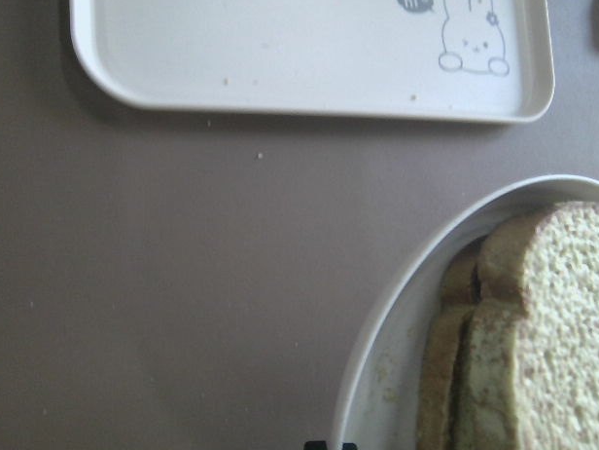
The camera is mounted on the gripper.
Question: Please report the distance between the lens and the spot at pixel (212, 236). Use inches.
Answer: 9.5

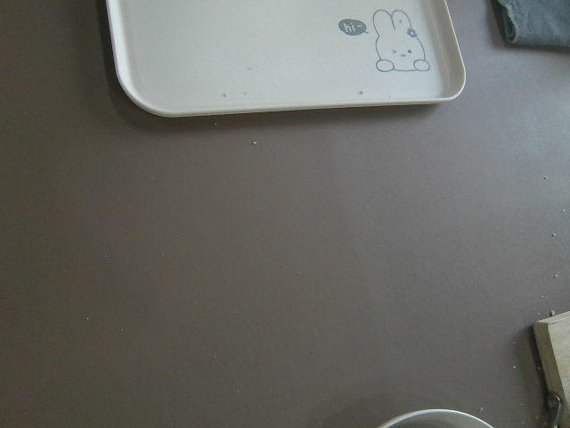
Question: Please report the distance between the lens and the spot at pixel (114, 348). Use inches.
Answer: 10.2

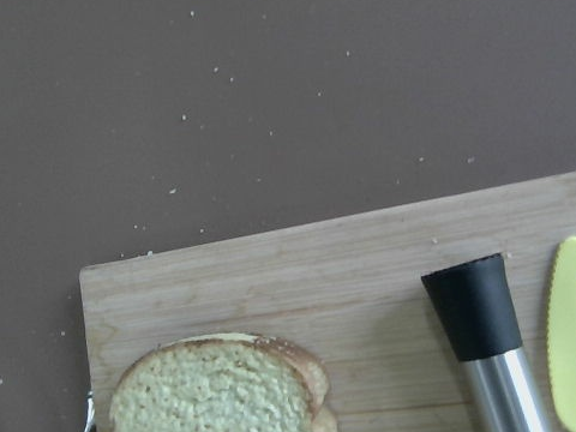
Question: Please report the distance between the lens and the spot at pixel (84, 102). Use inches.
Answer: 12.9

